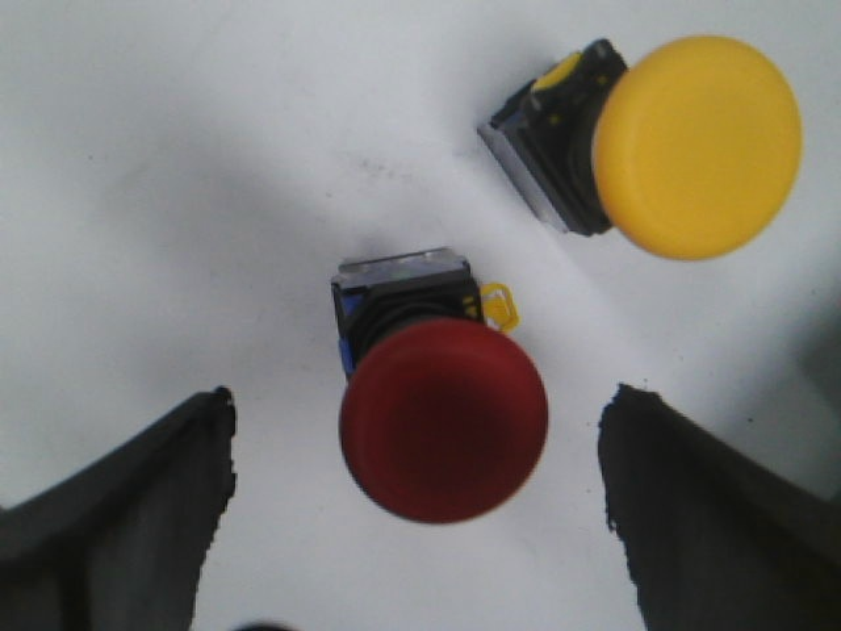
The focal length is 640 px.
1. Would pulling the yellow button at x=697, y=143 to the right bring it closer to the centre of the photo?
No.
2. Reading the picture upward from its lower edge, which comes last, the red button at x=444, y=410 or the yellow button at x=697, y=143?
The yellow button.
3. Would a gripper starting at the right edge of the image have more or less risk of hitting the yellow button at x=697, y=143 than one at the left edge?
More.
